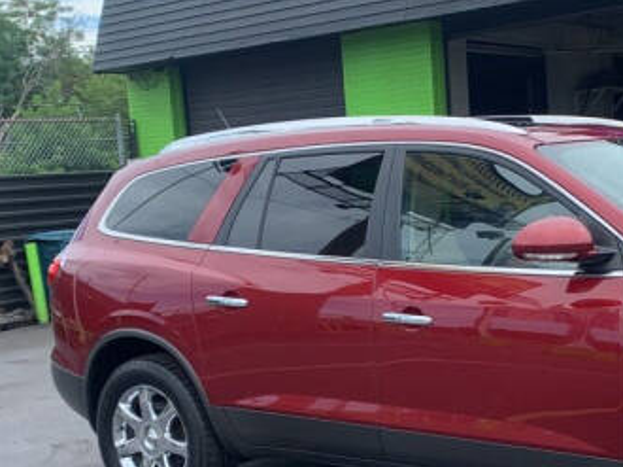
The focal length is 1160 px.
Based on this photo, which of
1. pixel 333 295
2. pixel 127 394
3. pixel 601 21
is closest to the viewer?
pixel 333 295

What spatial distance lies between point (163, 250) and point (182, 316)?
15.6 inches

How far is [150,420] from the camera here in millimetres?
5905

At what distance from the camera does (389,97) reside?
46.0 ft

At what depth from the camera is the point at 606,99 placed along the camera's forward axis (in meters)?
18.0

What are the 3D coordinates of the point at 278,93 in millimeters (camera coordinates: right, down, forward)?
(-404, -1799, 15596)

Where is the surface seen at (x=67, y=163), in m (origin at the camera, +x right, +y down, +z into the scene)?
(-3.58, -1.00, 18.13)

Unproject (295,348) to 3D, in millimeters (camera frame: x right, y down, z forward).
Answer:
(-71, 514, 5217)

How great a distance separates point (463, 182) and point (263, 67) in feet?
36.5

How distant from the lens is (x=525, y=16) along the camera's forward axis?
1311cm

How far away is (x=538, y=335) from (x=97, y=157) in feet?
48.0

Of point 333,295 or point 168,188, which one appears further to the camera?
point 168,188

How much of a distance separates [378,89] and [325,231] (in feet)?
29.8

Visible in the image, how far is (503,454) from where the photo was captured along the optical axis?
4515 mm

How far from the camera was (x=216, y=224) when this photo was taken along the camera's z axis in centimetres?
571

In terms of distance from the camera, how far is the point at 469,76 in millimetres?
15536

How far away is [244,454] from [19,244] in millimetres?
11657

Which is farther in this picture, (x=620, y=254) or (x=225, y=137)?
(x=225, y=137)

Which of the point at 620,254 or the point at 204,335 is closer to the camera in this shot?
the point at 620,254

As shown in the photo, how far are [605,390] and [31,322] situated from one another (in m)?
13.3

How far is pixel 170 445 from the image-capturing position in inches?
230

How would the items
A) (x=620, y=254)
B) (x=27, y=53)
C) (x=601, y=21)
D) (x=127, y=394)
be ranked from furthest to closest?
(x=27, y=53) → (x=601, y=21) → (x=127, y=394) → (x=620, y=254)

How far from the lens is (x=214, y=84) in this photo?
1661 cm
